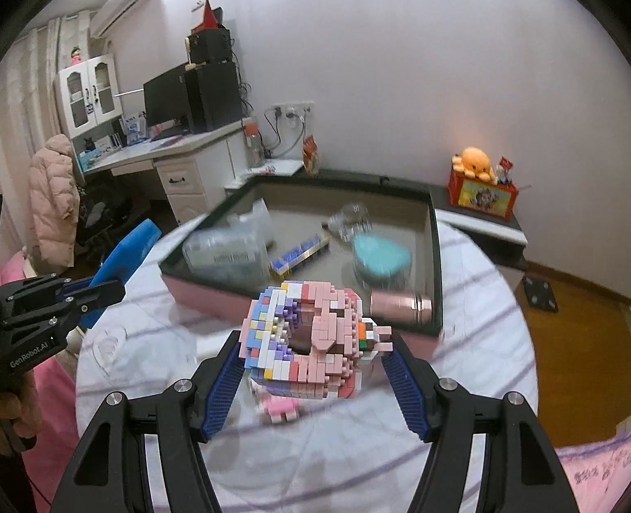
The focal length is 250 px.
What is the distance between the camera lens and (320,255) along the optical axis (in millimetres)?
311

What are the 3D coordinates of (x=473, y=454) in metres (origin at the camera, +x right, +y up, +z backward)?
(0.126, -0.152, -0.122)

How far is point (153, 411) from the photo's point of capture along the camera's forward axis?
5.7 cm

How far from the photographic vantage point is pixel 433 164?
114.4 centimetres

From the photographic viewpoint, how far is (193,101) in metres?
0.980

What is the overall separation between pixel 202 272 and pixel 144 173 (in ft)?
7.943

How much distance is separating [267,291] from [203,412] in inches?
2.39

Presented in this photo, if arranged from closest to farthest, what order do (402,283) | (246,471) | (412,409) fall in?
(412,409), (246,471), (402,283)

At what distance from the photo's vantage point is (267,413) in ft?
0.564

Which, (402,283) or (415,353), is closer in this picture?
(415,353)

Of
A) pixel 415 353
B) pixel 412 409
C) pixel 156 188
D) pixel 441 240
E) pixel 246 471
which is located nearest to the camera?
pixel 412 409

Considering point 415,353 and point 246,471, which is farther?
point 415,353

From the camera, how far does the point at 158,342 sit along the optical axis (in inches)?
8.72

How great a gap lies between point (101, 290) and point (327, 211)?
32.3 centimetres

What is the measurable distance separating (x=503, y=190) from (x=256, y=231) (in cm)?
112.0

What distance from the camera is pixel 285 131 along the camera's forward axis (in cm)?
129.4

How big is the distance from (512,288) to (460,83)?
1013 millimetres

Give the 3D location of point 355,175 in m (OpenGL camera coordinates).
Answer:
(0.210, 0.430, -1.286)

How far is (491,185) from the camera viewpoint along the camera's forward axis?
89.0 cm

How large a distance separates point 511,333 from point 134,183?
2.757 meters

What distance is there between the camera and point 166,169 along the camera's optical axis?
1044 mm

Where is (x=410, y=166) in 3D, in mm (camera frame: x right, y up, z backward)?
(494, 474, -1199)

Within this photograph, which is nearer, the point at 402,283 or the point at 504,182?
the point at 402,283
